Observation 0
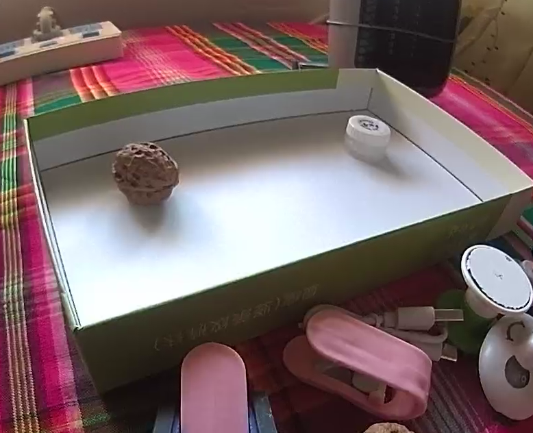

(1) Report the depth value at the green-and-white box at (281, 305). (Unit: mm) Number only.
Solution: 136
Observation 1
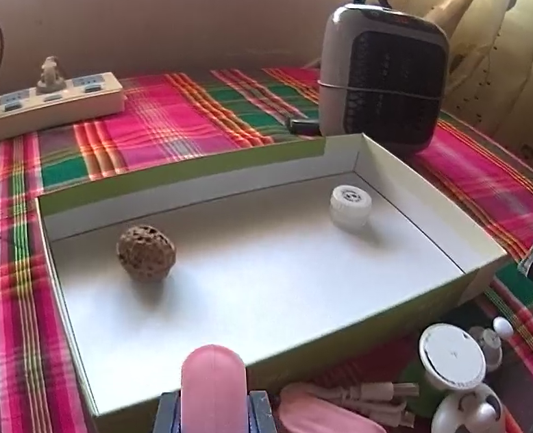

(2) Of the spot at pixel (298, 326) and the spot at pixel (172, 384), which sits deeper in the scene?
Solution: spot at pixel (298, 326)
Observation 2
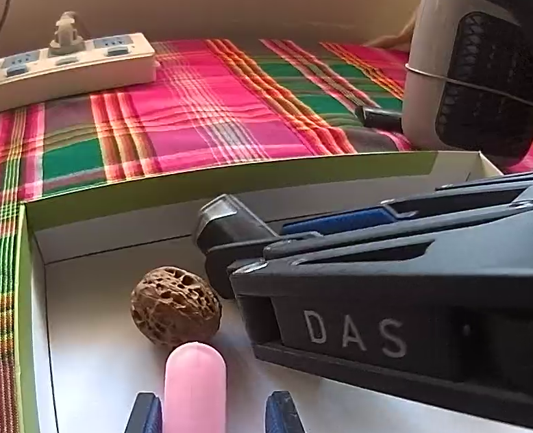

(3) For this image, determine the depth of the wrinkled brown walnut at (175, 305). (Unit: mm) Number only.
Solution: 126
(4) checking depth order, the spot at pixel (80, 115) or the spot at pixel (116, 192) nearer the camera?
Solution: spot at pixel (116, 192)
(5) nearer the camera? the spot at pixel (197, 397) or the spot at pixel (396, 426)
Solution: spot at pixel (197, 397)
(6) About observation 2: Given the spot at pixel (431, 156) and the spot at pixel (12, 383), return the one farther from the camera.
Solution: spot at pixel (431, 156)
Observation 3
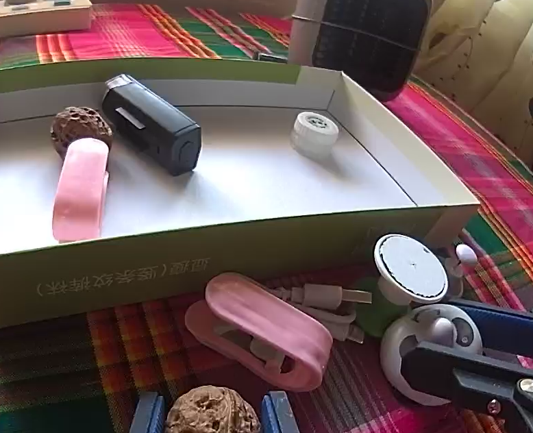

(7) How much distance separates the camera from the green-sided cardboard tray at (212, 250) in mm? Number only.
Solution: 139
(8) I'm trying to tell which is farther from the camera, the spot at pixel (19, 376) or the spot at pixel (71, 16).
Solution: spot at pixel (71, 16)
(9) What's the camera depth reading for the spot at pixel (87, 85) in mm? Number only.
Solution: 219
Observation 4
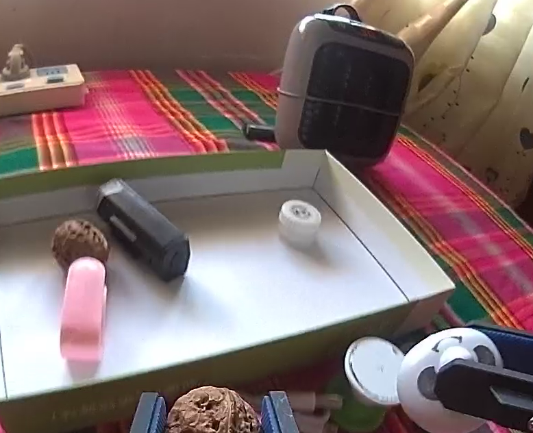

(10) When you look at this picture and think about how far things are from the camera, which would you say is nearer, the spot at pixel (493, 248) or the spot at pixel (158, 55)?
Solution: spot at pixel (493, 248)
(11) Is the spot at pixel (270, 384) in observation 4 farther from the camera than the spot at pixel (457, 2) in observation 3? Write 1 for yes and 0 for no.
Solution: 0
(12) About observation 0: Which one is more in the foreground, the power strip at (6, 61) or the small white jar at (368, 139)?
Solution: small white jar
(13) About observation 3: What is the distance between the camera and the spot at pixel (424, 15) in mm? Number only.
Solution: 322
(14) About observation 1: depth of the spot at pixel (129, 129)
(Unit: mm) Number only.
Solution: 365
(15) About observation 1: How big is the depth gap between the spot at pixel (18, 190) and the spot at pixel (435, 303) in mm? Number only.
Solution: 76
